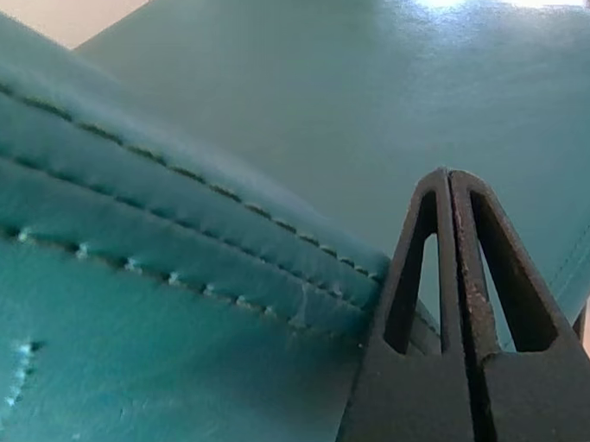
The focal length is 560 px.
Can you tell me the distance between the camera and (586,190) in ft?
0.752

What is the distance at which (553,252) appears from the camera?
215 mm

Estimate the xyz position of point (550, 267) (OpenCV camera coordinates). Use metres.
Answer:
(0.105, 0.019, 0.213)

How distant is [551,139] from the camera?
0.249 m

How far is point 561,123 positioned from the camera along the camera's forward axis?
0.255 metres

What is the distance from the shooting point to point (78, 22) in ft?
5.755

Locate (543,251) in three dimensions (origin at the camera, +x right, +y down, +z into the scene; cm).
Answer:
(10.3, 1.3, 21.5)

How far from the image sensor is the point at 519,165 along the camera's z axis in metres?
0.242

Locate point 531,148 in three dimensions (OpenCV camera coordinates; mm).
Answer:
(113, -35, 247)

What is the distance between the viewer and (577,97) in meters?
0.268

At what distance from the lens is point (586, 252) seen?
218 mm

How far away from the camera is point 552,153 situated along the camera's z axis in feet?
0.799
